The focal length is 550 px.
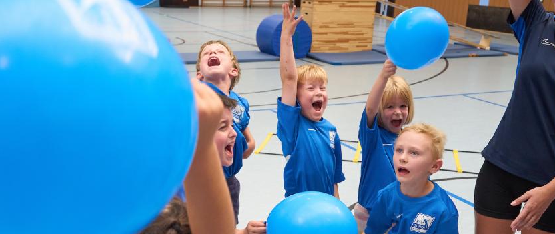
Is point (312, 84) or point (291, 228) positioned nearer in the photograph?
point (291, 228)

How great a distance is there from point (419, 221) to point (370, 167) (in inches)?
18.1

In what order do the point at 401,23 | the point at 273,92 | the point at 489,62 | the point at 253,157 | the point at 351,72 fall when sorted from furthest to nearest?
the point at 489,62 > the point at 351,72 > the point at 273,92 > the point at 253,157 > the point at 401,23

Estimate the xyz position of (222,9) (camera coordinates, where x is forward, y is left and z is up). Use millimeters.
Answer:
(20067, 1976, 3848)

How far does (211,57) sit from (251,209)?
4.48ft

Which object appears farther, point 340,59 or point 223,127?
point 340,59

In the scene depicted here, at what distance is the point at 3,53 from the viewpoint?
1.78 feet

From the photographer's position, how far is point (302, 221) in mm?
1586

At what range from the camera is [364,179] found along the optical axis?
2.43m

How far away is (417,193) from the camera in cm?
205

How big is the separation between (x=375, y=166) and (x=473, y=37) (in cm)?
1231

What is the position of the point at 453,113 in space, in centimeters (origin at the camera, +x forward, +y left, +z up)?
(613, -194, 4)

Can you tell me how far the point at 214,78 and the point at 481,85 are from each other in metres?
6.26

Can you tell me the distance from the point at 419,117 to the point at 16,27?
18.3 feet

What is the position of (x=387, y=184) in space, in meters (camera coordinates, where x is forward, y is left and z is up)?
(2.41, -0.48, -0.29)

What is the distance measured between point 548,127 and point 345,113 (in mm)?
3971

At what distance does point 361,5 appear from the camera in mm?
10318

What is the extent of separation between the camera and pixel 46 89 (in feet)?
1.78

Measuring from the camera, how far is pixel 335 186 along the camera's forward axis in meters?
2.51

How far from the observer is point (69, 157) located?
0.55 meters

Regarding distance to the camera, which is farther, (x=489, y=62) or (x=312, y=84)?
(x=489, y=62)

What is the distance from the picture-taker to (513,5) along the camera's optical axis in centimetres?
207

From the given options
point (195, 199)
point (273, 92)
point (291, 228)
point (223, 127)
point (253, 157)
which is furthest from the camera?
point (273, 92)
